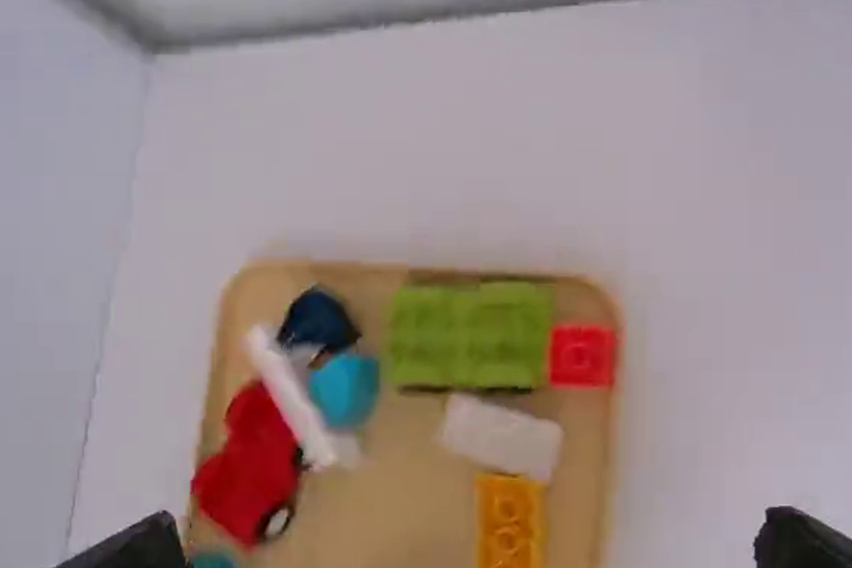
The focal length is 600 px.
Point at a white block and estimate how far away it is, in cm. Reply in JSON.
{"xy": [498, 436], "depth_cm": 32.1}
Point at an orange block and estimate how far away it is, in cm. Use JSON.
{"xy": [511, 539], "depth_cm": 30.5}
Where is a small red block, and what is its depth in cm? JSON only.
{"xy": [582, 354], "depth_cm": 30.4}
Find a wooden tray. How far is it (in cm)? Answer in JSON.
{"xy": [403, 542], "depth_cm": 34.6}
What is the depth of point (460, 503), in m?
0.34
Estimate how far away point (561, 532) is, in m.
0.32
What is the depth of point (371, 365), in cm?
35.7
